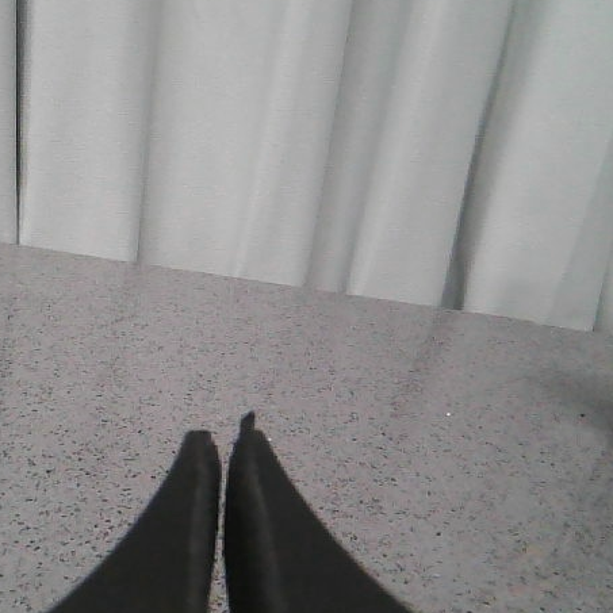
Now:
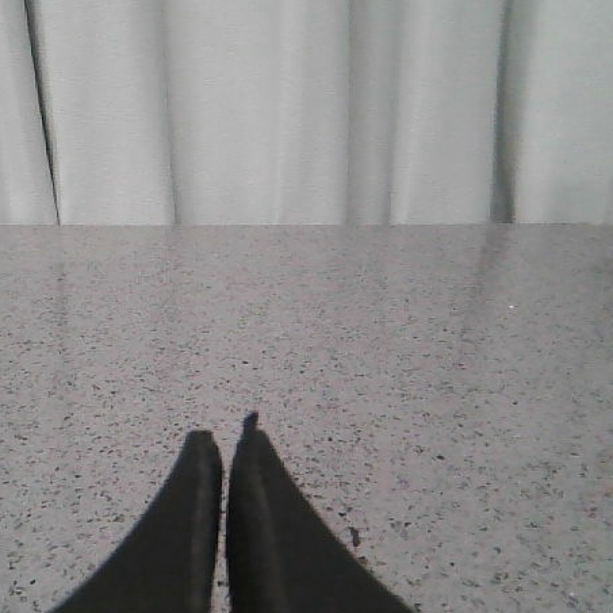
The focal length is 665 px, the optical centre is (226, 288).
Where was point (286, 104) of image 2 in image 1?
[263, 165]
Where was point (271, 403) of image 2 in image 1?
hidden
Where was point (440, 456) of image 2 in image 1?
hidden
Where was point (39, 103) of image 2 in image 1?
[16, 121]
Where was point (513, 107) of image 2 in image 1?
[479, 200]
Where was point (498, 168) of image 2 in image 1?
[456, 255]
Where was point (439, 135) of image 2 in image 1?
[405, 218]
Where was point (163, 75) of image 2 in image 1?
[146, 113]
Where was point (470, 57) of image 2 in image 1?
[446, 149]
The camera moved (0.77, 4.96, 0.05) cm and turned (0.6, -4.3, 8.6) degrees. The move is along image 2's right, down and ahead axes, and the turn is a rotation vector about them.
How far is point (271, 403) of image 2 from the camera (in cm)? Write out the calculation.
Same point in image 1: hidden, so can't triangulate
Depth: about 31.9 cm
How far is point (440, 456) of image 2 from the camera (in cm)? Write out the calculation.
Same point in image 1: hidden, so can't triangulate
Depth: about 28.0 cm
